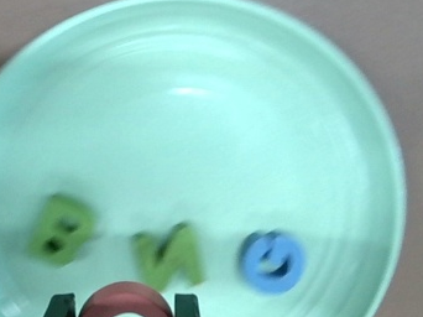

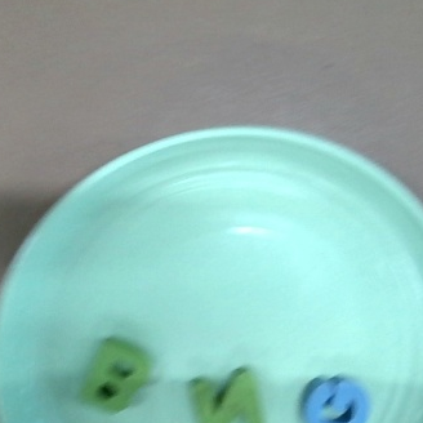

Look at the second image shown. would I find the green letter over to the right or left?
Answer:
left
